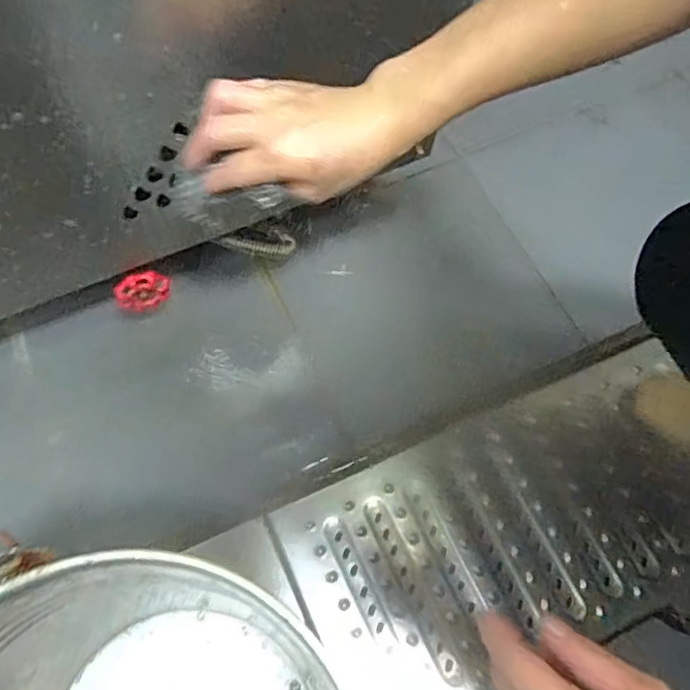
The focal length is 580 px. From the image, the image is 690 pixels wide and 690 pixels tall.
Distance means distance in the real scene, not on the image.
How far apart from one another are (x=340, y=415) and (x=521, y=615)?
277 mm

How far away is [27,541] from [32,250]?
0.291 m

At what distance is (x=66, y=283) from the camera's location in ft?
1.697

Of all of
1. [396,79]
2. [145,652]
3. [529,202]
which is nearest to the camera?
[396,79]

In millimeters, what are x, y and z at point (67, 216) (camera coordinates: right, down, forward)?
(-221, -102, 453)

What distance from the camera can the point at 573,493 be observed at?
2.053 ft

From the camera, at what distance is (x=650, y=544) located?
61.3cm

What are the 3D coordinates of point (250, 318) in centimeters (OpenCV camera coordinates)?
(-11.4, -3.1, 69.0)

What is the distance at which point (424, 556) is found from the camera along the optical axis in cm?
59.0

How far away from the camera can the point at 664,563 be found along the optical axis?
1.993 feet

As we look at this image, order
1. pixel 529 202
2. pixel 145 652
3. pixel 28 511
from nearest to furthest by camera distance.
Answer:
pixel 145 652, pixel 28 511, pixel 529 202

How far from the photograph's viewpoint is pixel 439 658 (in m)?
0.554

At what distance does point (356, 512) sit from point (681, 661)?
0.330 metres

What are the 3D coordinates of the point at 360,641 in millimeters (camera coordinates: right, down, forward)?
(14, 282, 550)

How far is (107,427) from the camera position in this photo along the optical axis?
24.93 inches

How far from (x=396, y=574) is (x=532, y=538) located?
0.145m

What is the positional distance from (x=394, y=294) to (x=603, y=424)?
0.891ft

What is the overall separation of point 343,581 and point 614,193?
53.0 centimetres

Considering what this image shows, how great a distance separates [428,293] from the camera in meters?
0.718

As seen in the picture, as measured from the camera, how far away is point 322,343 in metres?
0.701

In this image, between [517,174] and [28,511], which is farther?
[517,174]

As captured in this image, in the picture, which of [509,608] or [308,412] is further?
[308,412]

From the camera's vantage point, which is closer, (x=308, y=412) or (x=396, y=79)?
(x=396, y=79)
